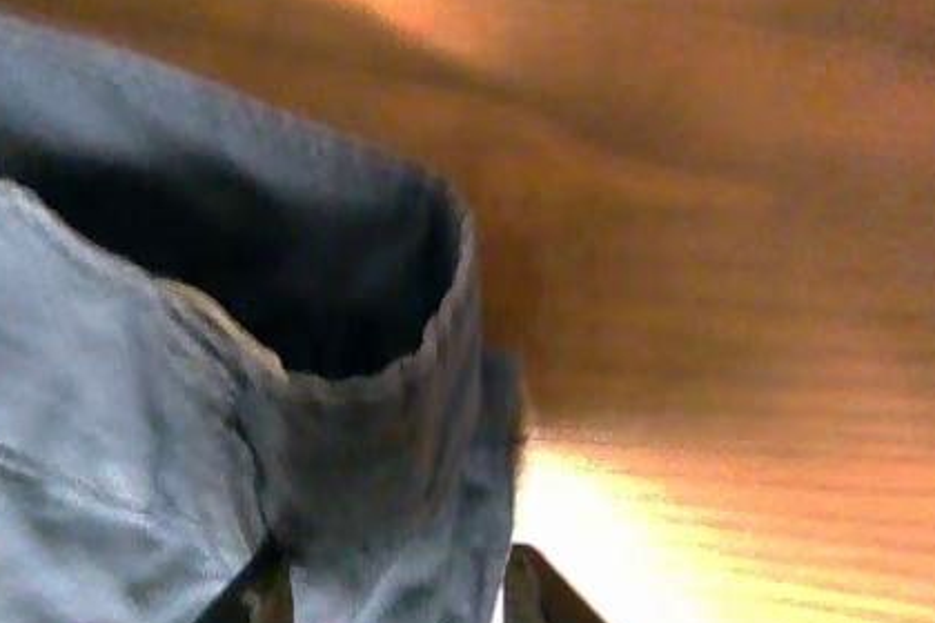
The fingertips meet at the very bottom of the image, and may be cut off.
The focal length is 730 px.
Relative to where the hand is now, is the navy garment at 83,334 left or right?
left

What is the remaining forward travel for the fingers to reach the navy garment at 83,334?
4.0 cm

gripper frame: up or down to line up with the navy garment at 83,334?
up

